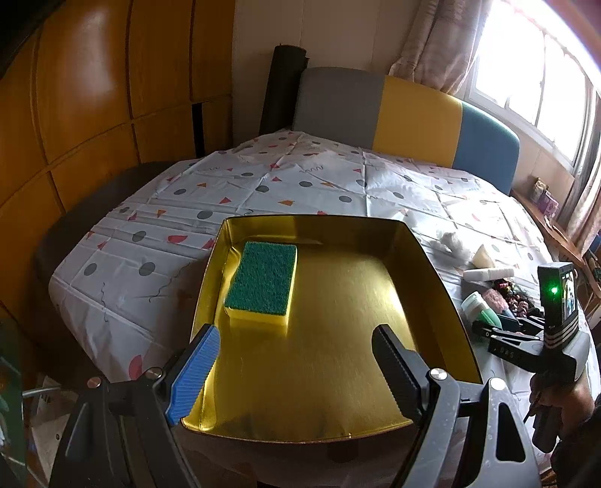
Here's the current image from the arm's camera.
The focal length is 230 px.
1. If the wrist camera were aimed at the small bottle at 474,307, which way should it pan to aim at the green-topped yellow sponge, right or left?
left
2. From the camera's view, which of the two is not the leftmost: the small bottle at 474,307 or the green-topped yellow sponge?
the small bottle
